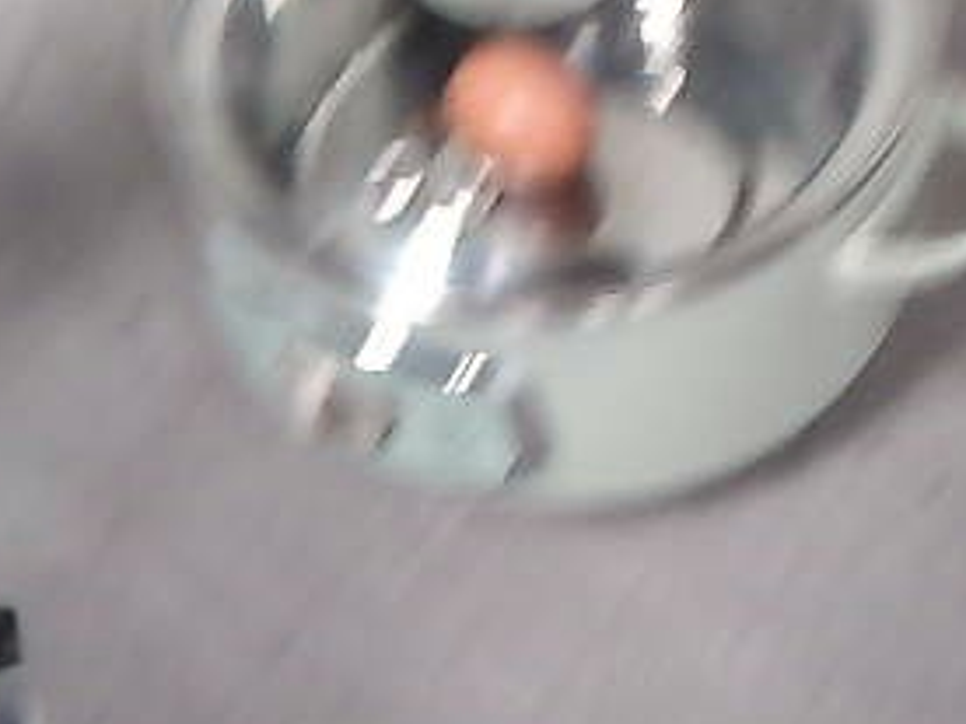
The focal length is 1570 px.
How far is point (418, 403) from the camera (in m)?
0.45
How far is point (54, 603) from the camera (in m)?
0.53
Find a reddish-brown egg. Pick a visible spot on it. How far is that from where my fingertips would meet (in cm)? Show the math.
Where the fingertips would meet: pixel (530, 648), depth ≈ 13.4 cm
Reddish-brown egg: pixel (516, 103), depth ≈ 52.1 cm
Ahead = object depth - fingertip depth = 52.1 - 13.4 = 38.7 cm
Right of the fingertips ≈ -0.5 cm
Down from the fingertips ≈ -10.6 cm
Distance = sqrt(ahead^2 + right^2 + down^2) = sqrt(38.7^2 + (-0.5)^2 + (-10.6)^2) = 40.1 cm
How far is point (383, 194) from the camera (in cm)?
57.8
